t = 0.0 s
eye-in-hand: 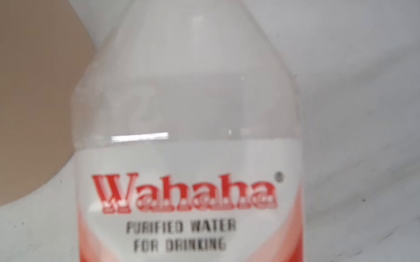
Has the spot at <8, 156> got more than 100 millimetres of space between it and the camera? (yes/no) Yes
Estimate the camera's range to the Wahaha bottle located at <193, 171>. 63 millimetres
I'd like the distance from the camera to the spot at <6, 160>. 205 millimetres
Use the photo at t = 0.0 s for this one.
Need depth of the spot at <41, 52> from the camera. 199 millimetres
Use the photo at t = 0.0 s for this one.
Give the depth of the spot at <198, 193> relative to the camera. 62 millimetres
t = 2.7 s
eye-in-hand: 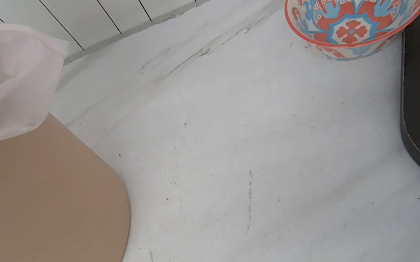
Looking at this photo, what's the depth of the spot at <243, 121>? 358 millimetres
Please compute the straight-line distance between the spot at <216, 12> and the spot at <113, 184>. 269 millimetres
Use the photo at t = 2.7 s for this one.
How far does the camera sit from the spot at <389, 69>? 327 millimetres
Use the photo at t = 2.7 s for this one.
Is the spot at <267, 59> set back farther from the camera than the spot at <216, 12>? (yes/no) No
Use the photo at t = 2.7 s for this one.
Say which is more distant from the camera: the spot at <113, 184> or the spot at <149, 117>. The spot at <149, 117>
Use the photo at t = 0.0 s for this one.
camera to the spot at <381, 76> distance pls 250 millimetres
